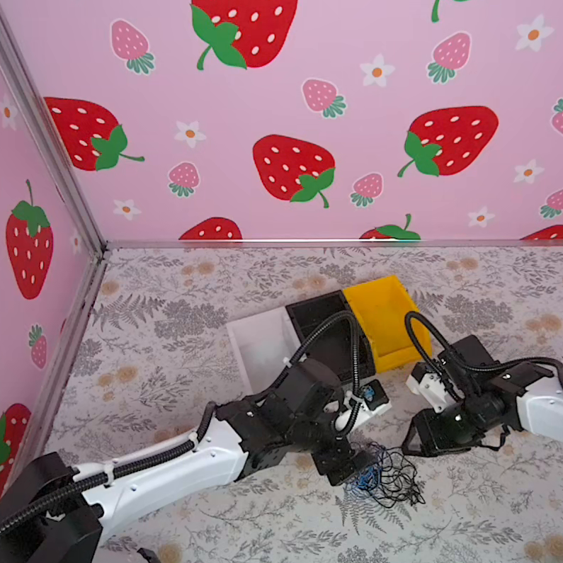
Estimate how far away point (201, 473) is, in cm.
53.0
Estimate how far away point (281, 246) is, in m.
1.231
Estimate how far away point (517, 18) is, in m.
0.889
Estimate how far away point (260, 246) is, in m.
1.231
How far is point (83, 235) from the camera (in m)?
1.209
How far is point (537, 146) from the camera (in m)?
1.089
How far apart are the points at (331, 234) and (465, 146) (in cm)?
36.7
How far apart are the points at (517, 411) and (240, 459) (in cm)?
33.4
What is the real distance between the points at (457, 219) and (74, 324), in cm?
91.2
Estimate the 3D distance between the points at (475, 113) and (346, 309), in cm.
47.1
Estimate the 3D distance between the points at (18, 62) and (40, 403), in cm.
63.3
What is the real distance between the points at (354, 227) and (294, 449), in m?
0.680
